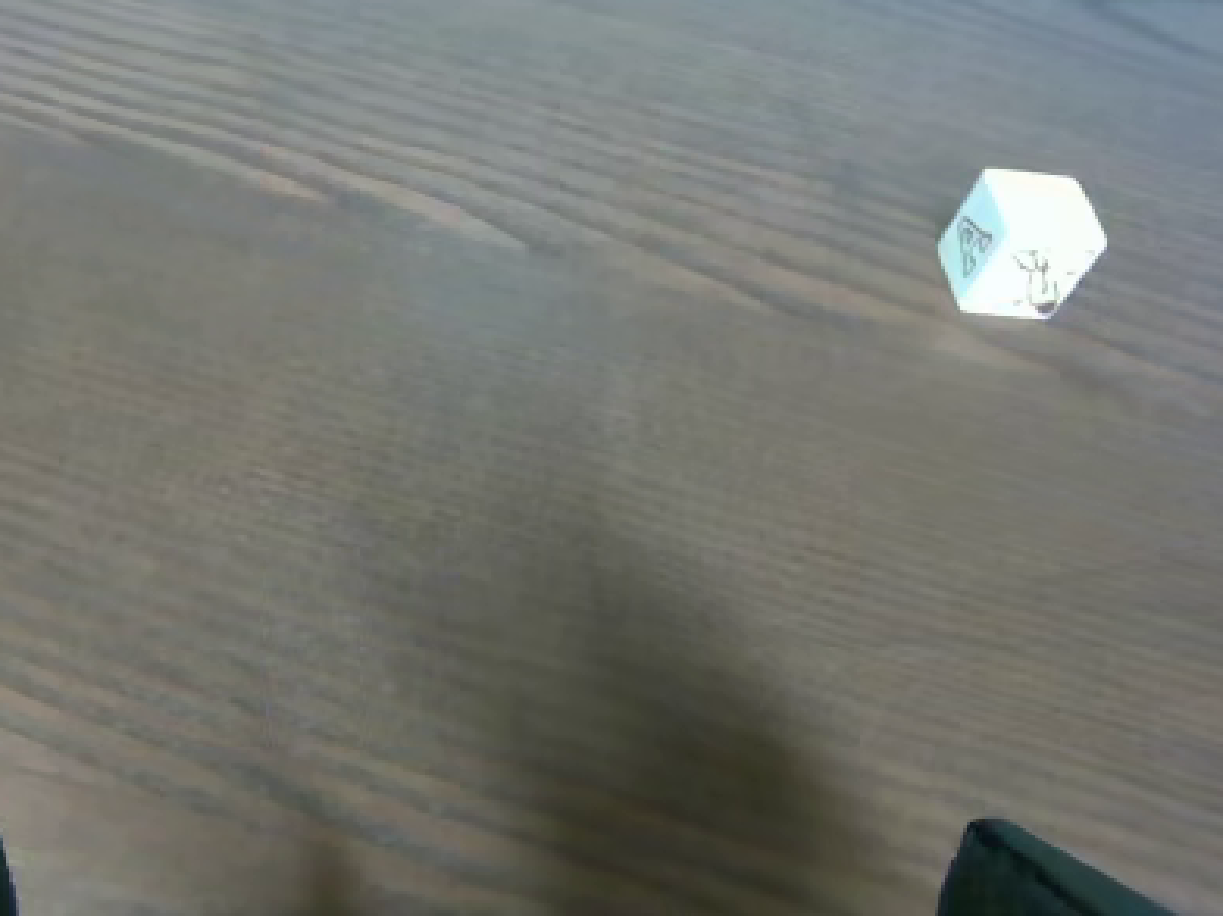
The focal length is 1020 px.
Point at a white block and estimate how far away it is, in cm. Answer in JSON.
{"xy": [1027, 239], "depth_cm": 28.5}
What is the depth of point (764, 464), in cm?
26.2
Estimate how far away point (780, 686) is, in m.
0.226
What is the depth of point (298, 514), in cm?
23.7
